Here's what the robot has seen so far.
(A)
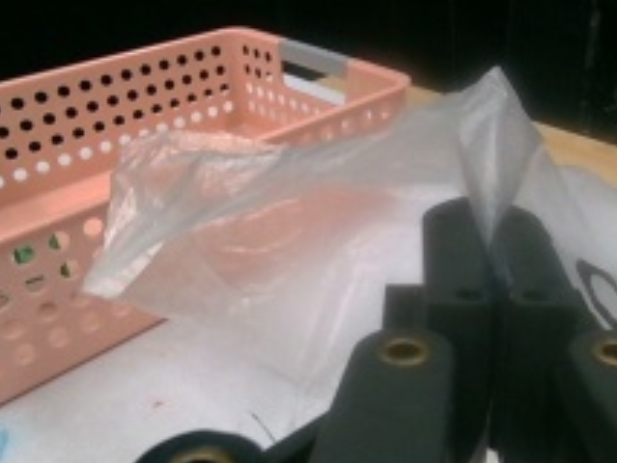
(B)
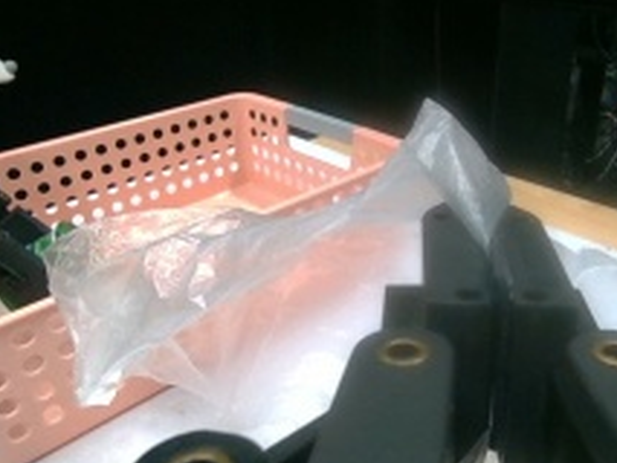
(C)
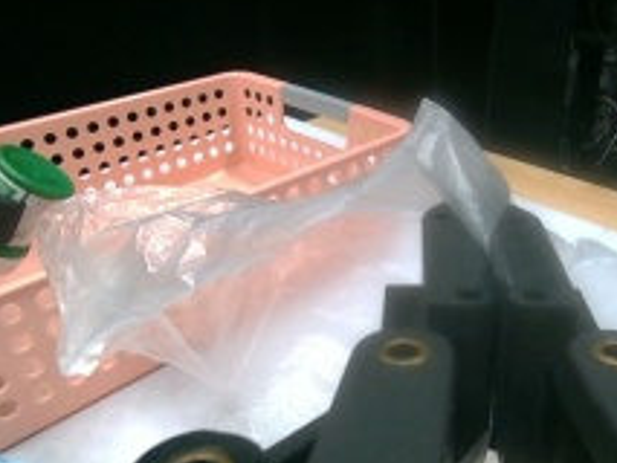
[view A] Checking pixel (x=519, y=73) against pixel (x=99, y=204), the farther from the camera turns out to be pixel (x=519, y=73).
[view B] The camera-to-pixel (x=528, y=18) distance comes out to 1.391m.
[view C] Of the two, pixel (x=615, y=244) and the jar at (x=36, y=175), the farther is pixel (x=615, y=244).
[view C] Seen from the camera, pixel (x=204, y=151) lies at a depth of 0.552m.
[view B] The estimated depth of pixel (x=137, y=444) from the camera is 0.323m.
